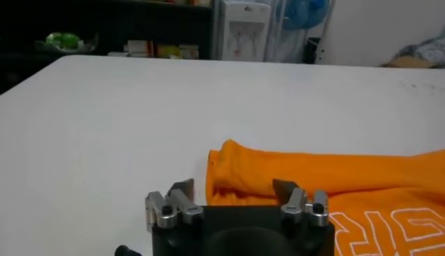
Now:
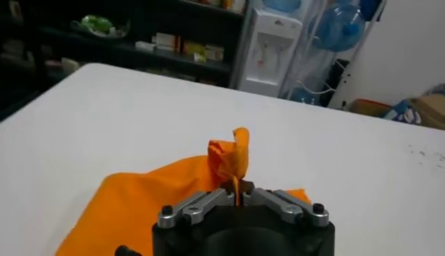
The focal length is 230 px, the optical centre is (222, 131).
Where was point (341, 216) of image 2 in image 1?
[361, 140]
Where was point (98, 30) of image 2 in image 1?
[65, 47]
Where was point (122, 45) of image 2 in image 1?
hidden
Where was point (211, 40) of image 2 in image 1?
[183, 39]
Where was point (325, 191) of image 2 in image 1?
[338, 123]
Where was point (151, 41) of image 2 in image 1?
[124, 50]
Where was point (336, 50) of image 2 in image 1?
[306, 27]
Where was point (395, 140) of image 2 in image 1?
[387, 80]
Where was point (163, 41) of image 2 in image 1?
[135, 48]
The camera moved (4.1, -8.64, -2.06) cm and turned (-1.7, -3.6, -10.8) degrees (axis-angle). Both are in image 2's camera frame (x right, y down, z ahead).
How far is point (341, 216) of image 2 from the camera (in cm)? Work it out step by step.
In image 1: (361, 140)
Lens distortion: small
Without the rotation = (361, 140) rotated by (1.7, 3.6, 10.8) degrees = (377, 162)
Parallax in y = 162 - 216 = -54 px
Pixels from centre = 162 - 131 = 31 px
Depth = (focal length · move down - pixels from centre · move ahead) / parallax = (230 · (-8.64) - 31 · (-2.06)) / (-54) = (-1987.2 - (-63.86)) / (-54) = -1923.34 / (-54) = 35.6 cm
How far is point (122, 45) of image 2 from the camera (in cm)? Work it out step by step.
In image 1: hidden, so can't triangulate
Depth by eye ≈ 161.7 cm
